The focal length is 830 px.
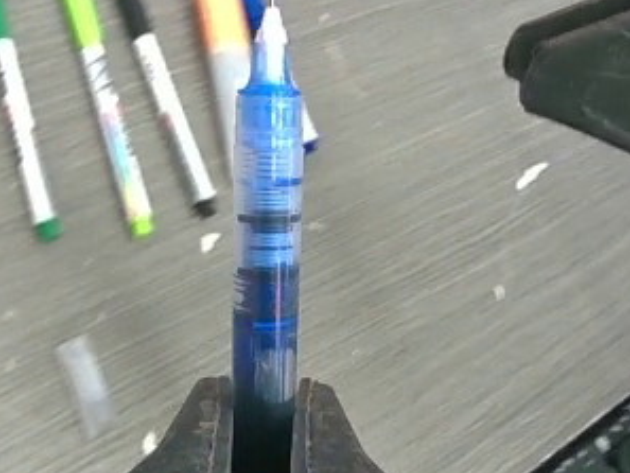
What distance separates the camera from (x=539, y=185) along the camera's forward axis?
1.799 feet

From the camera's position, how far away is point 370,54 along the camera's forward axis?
1.690 ft

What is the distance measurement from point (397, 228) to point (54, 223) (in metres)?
0.20

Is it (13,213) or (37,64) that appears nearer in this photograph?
(13,213)

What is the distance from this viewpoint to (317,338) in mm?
429

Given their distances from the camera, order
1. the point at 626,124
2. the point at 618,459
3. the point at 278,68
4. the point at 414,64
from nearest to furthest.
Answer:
the point at 278,68, the point at 626,124, the point at 618,459, the point at 414,64

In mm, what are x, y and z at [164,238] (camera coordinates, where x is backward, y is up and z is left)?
(-406, -1, 74)

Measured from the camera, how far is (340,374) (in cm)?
42.7

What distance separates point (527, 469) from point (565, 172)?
20.4 centimetres

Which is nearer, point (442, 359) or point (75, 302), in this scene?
point (75, 302)

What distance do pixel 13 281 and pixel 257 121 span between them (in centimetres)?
28.3

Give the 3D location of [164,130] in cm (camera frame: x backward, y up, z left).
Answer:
(-42.7, 5.4, 7.7)

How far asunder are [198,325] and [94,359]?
5.4 cm

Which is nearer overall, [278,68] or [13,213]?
[278,68]

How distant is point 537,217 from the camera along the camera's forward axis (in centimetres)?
53.7

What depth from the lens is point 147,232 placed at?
0.40 m

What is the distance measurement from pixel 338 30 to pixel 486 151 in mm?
120

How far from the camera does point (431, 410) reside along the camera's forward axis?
44.7cm

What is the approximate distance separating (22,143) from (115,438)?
0.14m

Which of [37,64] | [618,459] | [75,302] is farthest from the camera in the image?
[618,459]

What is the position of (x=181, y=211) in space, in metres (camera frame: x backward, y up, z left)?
(-0.416, 0.012, 0.067)

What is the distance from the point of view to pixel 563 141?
0.57 metres

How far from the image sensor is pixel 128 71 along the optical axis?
0.43 meters
